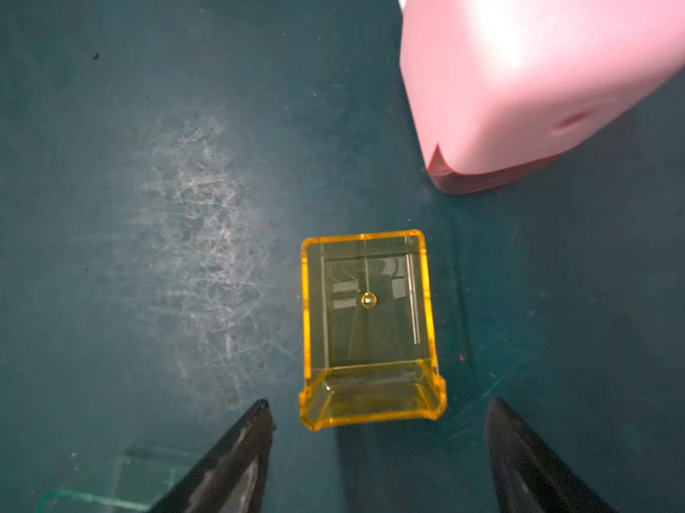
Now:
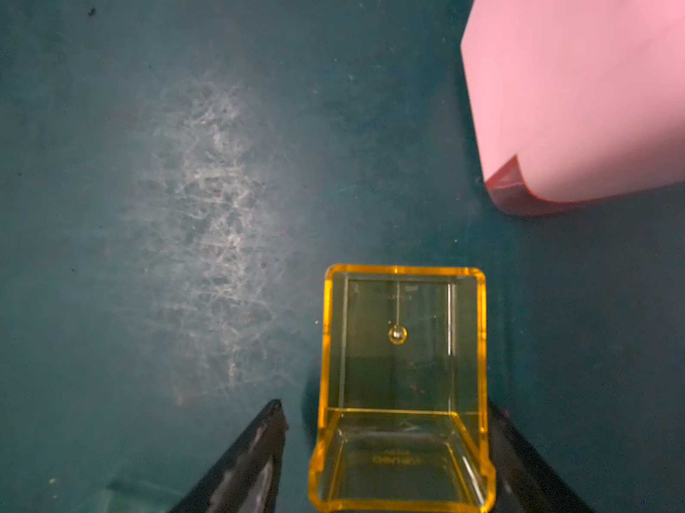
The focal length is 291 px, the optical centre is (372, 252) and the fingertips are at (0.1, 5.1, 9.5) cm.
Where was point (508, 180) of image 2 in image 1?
[440, 165]
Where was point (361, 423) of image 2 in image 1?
[340, 373]
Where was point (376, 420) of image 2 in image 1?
[352, 370]
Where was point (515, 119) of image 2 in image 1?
[434, 117]
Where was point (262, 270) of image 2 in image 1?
[250, 257]
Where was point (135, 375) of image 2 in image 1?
[144, 354]
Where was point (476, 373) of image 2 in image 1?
[426, 317]
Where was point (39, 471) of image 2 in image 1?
[62, 447]
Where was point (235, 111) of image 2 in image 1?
[220, 128]
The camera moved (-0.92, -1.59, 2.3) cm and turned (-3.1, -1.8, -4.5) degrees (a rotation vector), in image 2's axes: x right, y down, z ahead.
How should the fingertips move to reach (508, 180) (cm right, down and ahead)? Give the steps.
Same point in image 1: (440, 165)
Lens distortion: small
With the camera's turn undone = (440, 165) rotated by (3.1, 1.8, 4.5) degrees = (458, 153)
Parallax in x = 458 - 508 = -50 px
Pixels from centre = 458 - 372 = 86 px
Depth = (focal length · move right - pixels from centre · move ahead) / parallax = (291 · (-0.92) - 86 · 2.3) / (-50) = (-267.72 - 197.8) / (-50) = -465.52 / (-50) = 9.3 cm
Right of the camera ≈ 4.4 cm
Down from the camera ≈ -2.1 cm
Offset = (right, down, depth) - fingertips = (4.4, -2.1, 9.3) - (0.1, 5.1, 9.5) = (4.3, -7.2, -0.2) cm
Would closing now pinch that exact spot? no
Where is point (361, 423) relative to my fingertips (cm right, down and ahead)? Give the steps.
Same point in image 1: (340, 373)
Lens distortion: small
With the camera's turn undone = (340, 373) rotated by (3.1, 1.8, 4.5) degrees = (341, 352)
Parallax in y = 352 - 423 = -71 px
Pixels from centre = 352 - 252 = 100 px
Depth = (focal length · move down - pixels from centre · move ahead) / parallax = (291 · (-1.59) - 100 · 2.3) / (-71) = (-462.69 - 230) / (-71) = -692.69 / (-71) = 9.8 cm
Right of the camera ≈ -0.4 cm
Down from the camera ≈ 5.4 cm
Offset = (right, down, depth) - fingertips = (-0.4, 5.4, 9.8) - (0.1, 5.1, 9.5) = (-0.5, 0.3, 0.3) cm
Would closing now pinch that exact spot? yes
